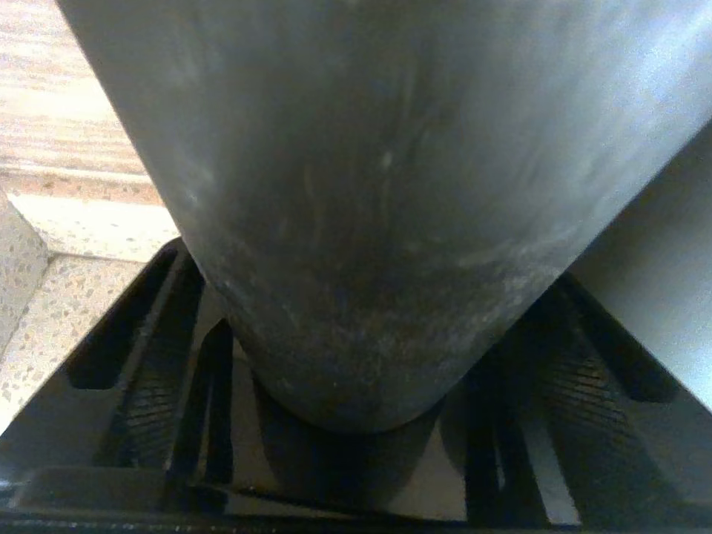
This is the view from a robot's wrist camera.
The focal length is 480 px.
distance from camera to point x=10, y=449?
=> 5.0 centimeters
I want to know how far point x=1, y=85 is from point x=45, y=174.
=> 4.1 centimeters
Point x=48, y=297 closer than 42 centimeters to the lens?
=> yes
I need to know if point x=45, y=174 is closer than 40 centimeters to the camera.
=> yes
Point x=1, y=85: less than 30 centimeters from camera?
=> yes
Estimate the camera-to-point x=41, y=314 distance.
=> 20.2 centimeters
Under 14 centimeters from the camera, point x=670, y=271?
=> yes
